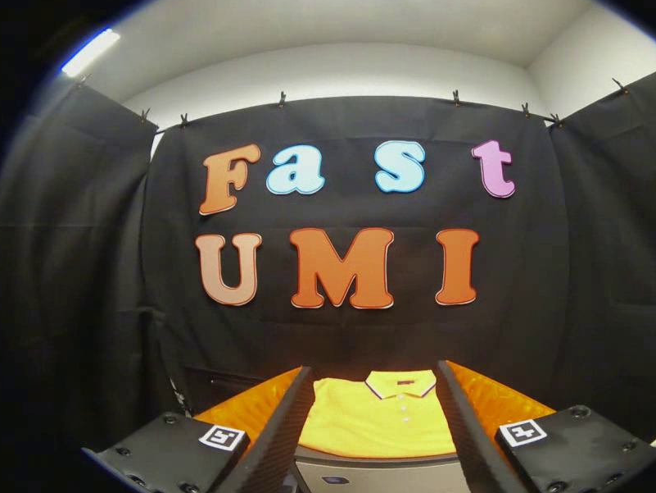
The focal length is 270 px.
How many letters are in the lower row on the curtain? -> Three letters
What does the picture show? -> A gripper with two orange-backed fingers faces a yellow polo shirt, with letters spelling "Fast UMI" on a black curtain behind it.
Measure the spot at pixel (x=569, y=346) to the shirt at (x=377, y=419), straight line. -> 106 cm
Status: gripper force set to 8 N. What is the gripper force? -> 8 N
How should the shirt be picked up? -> Pinch the fabric gently
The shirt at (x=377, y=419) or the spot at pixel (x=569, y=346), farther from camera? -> The spot at pixel (x=569, y=346)
